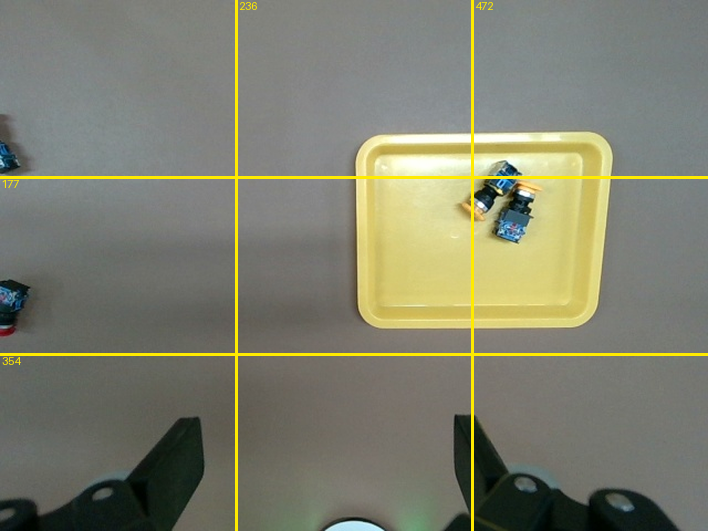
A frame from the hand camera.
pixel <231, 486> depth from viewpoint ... 0.700 m
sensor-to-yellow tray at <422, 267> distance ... 0.615 m
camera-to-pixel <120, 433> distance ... 0.688 m
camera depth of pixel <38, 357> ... 0.666 m
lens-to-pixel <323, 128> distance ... 0.581 m
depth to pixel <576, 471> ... 0.671 m
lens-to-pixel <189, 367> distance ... 0.660 m
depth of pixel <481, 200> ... 0.564 m
